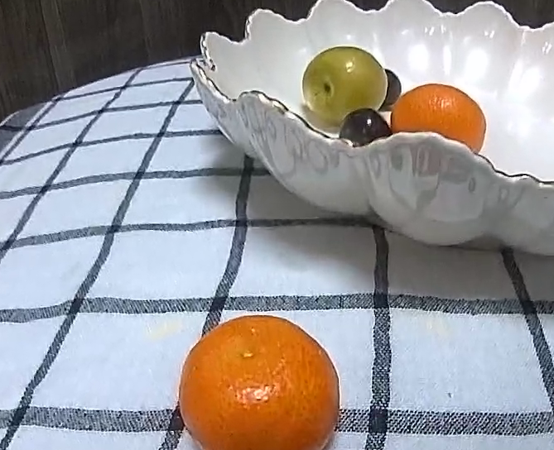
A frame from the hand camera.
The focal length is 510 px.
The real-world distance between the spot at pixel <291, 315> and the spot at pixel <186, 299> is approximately 4cm.
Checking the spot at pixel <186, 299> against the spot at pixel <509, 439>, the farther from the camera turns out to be the spot at pixel <186, 299>.
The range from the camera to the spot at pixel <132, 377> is 17cm.
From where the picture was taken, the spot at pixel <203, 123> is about 34cm away.
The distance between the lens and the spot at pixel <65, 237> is 24cm.
